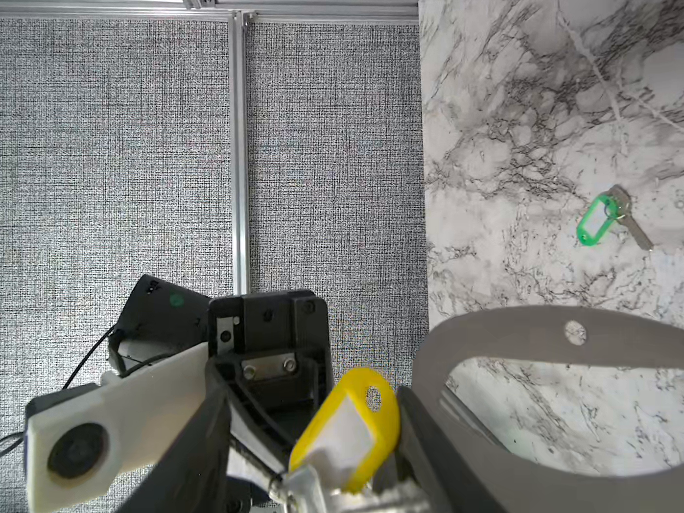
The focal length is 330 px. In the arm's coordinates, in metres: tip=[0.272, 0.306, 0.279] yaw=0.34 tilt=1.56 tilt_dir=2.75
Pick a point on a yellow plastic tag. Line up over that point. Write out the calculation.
Yellow plastic tag: pixel (347, 427)
Where the gripper would land: (367, 404)
Error right in the picture ≈ 0.002 m
Error up in the picture ≈ -0.005 m
Picture right, in the arm's axes = (cos(yaw), sin(yaw)) = (cos(0.34), sin(0.34)) = (0.943, 0.333)
Picture up, in the arm's axes = (-sin(yaw), cos(yaw)) = (-0.333, 0.943)
Move = error right × picture right + error up × picture up = 0.002 × (0.943, 0.333) + (-0.005) × (-0.333, 0.943) = (0.004, -0.004) m
Goal = tip + move = (0.272, 0.306) + (0.004, -0.004) = (0.276, 0.302) m
Length of the move = √(0.004² + (-0.004)²) = 0.006 m
Lined up to begin with (within 0.02 m)? 0.006 < 0.02, so yes
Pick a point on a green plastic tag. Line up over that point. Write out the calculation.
Green plastic tag: pixel (596, 220)
Where the gripper would land: (367, 404)
Error right in the picture ≈ -0.170 m, after correcting for the viewing angle (in raw pixels, the point is right of the landing spot)
Error up in the picture ≈ 0.095 m
Picture right, in the arm's axes = (cos(yaw), sin(yaw)) = (cos(0.34), sin(0.34)) = (0.943, 0.333)
Picture up, in the arm's axes = (-sin(yaw), cos(yaw)) = (-0.333, 0.943)
Move = error right × picture right + error up × picture up = -0.170 × (0.943, 0.333) + 0.095 × (-0.333, 0.943) = (-0.192, 0.033) m
Goal = tip + move = (0.272, 0.306) + (-0.192, 0.033) = (0.080, 0.339) m
Length of the move = √((-0.192)² + 0.033²) = 0.195 m
Lined up to begin with (within 0.02 m)? 0.195 ≥ 0.02, so no
